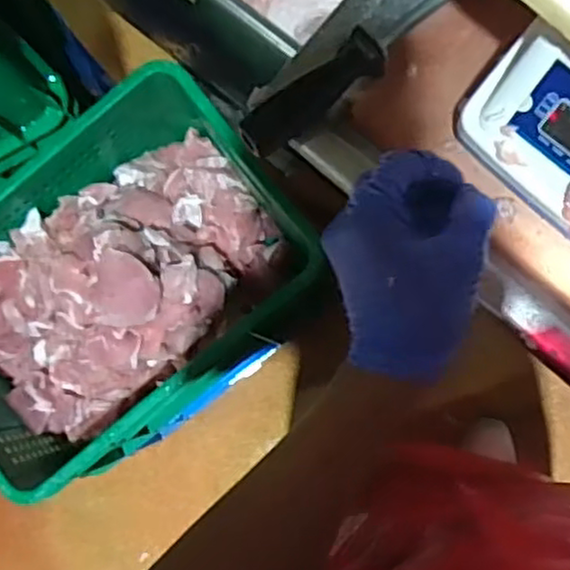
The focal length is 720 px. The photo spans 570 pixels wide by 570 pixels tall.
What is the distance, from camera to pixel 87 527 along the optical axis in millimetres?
1430

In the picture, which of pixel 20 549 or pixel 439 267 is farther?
pixel 20 549

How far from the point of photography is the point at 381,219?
37.8cm

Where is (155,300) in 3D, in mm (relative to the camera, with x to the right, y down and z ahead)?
(-177, 23, 983)

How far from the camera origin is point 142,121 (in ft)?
3.648

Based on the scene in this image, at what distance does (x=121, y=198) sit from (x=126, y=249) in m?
0.134

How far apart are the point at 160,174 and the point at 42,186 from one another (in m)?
0.188

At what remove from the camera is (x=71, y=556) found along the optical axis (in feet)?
4.712

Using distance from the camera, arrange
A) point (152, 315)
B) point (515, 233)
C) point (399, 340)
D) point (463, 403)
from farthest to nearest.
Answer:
point (463, 403)
point (152, 315)
point (515, 233)
point (399, 340)

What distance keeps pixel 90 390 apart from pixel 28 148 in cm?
36.9

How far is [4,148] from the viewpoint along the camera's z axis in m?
0.990

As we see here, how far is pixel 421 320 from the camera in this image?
0.382 m

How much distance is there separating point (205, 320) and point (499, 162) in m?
0.646

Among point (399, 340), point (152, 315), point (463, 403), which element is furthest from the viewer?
point (463, 403)

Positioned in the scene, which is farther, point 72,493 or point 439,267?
point 72,493

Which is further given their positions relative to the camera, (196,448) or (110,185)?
(196,448)

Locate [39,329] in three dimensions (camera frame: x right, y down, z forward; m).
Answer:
(-0.373, 0.069, 1.088)

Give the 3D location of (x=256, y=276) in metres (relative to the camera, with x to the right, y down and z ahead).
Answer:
(-0.046, -0.012, 1.149)

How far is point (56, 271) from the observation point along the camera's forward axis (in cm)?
100.5

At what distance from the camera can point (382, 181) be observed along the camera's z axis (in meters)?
0.387

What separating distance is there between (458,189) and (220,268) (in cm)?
70.0

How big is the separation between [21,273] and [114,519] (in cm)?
61.6

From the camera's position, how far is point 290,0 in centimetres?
80.0
